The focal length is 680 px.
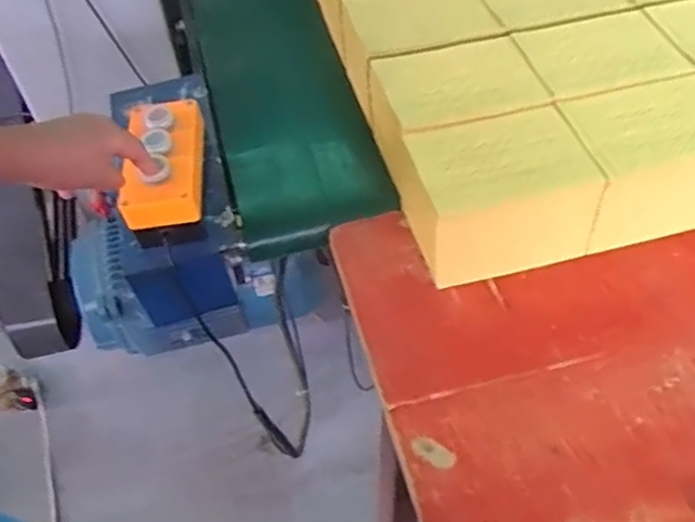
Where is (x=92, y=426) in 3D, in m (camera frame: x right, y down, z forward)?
(-0.556, 0.360, 1.490)

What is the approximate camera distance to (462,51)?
0.730 meters

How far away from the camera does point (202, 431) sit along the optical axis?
146.0 cm

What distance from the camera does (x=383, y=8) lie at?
2.670 feet

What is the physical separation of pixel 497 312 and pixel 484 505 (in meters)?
0.186

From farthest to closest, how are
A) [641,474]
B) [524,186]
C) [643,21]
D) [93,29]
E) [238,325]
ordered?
[238,325]
[93,29]
[643,21]
[524,186]
[641,474]

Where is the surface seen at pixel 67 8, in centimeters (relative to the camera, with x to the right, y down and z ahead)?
(-43.1, -38.9, 105.1)

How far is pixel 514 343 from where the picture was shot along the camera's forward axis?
0.630 metres

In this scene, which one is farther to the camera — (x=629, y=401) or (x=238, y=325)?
(x=238, y=325)

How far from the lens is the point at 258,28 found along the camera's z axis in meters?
0.987

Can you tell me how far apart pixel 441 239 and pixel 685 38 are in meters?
0.367

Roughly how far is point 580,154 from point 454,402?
10.35 inches

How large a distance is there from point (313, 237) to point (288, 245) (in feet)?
0.095

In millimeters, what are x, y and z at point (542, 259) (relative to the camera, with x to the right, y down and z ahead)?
(195, -2, 681)

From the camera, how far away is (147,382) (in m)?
1.515

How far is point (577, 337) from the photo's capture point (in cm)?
62.7

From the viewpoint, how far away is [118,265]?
1245 mm

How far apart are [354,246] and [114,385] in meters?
1.006

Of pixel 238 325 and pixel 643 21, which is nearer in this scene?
pixel 643 21

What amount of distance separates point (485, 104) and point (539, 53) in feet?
0.353

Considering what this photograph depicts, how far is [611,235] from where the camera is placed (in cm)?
68.0

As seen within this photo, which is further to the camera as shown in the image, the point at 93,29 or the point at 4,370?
the point at 4,370

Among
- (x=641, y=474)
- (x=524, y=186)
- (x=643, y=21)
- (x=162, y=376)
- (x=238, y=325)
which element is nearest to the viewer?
(x=641, y=474)
